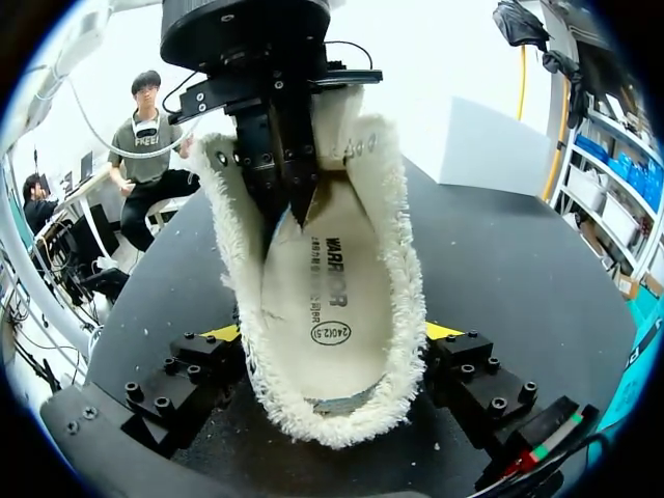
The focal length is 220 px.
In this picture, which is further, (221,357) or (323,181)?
(323,181)

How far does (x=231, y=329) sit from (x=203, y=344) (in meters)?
0.024

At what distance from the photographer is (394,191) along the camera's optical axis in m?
0.096

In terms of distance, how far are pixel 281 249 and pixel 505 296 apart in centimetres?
17.3

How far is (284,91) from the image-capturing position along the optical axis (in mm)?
101

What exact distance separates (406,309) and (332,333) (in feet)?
0.112

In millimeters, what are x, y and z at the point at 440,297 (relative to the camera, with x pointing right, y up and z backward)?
(74, -35, -138)

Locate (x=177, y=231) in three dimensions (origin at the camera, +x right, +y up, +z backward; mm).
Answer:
(-170, 16, -195)

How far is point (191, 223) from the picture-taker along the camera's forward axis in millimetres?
207

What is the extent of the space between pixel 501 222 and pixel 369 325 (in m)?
0.250

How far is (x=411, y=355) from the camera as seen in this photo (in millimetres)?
70

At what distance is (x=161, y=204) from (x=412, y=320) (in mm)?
1639

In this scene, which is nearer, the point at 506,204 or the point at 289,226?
the point at 289,226

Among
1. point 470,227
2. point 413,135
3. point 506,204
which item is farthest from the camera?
point 413,135

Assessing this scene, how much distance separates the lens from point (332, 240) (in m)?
0.125

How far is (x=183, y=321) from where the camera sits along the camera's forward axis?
0.115 meters

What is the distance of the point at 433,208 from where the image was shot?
239 millimetres

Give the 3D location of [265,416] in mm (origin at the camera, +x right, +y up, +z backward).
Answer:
(-33, -82, -78)

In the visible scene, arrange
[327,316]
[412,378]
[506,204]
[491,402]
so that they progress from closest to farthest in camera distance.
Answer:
1. [491,402]
2. [412,378]
3. [327,316]
4. [506,204]

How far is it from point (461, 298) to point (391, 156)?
110 mm

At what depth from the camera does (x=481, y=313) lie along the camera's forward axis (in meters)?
0.124

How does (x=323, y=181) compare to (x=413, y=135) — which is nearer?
(x=323, y=181)

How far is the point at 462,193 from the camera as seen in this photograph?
28.1cm
